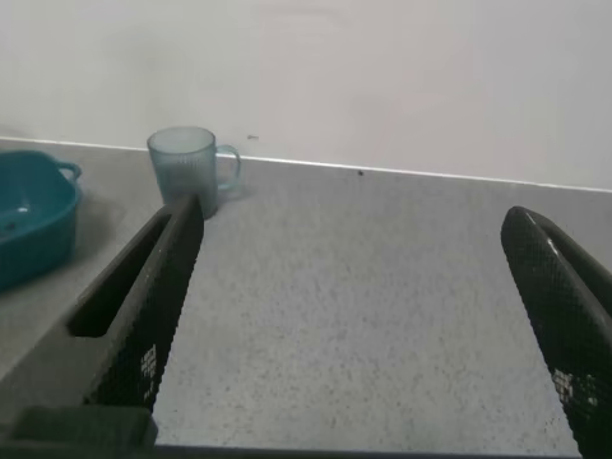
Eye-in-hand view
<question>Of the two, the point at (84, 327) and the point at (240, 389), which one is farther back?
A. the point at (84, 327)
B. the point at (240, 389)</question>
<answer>B</answer>
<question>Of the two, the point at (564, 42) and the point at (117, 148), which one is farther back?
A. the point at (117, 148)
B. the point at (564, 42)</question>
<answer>A</answer>
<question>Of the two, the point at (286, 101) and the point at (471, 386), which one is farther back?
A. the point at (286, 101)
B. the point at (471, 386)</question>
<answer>A</answer>
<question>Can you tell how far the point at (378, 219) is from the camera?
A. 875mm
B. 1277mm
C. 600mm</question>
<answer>C</answer>
